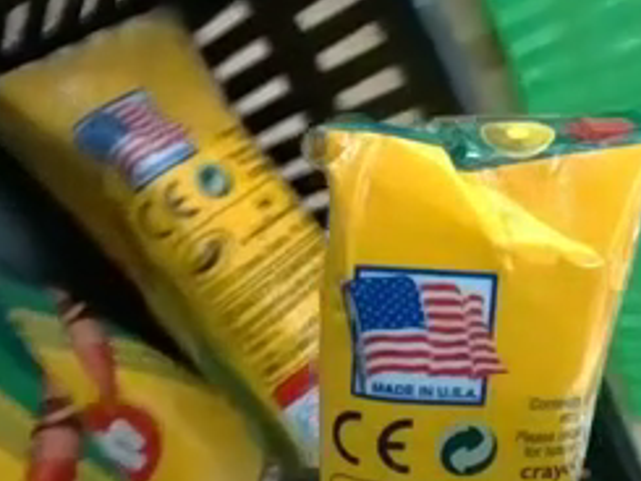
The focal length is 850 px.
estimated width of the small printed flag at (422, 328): 1.2cm
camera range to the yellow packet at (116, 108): 12.6cm
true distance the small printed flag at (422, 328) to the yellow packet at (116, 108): 7.2cm
